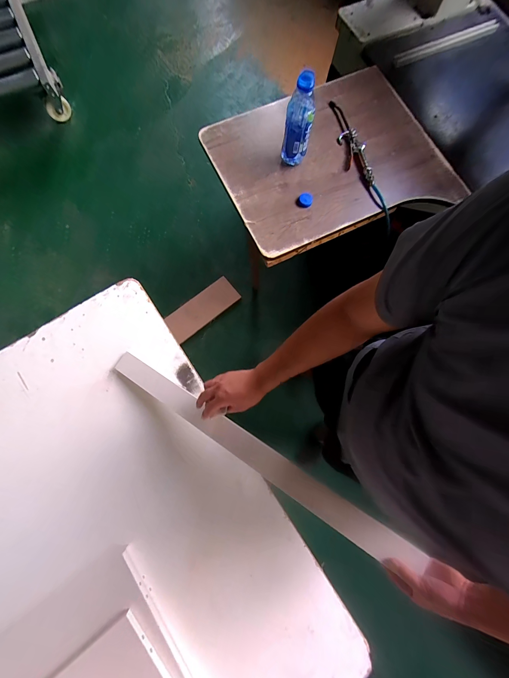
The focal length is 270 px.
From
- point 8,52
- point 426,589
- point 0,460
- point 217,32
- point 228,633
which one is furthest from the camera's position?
point 217,32

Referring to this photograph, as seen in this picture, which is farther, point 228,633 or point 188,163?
point 188,163

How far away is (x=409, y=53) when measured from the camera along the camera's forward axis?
76.5cm

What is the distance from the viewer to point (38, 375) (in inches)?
29.83

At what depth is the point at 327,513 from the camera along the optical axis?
1.835 ft

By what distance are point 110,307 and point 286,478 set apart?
0.680 m

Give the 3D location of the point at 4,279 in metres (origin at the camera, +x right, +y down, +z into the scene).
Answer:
(-1.433, -0.338, 1.525)

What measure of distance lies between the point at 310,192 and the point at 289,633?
3.772 ft

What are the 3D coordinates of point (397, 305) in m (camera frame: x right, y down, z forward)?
(0.172, -0.040, 0.322)

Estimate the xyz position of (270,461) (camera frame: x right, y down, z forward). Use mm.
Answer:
(36, 282, 611)

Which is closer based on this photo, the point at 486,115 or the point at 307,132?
the point at 307,132

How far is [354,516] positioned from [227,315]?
1145mm

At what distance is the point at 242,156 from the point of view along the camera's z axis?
793 millimetres

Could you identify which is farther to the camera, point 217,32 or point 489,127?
point 217,32

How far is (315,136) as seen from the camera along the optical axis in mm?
779

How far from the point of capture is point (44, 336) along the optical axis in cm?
77.6

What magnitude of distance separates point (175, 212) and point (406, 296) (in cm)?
175.0

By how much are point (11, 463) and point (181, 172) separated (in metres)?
1.715

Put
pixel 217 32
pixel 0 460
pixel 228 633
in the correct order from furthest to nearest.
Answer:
pixel 217 32, pixel 0 460, pixel 228 633

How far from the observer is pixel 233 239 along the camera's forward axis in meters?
1.484

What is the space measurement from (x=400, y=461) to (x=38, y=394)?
895 mm

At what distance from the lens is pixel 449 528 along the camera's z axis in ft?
0.903

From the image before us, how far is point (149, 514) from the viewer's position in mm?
684
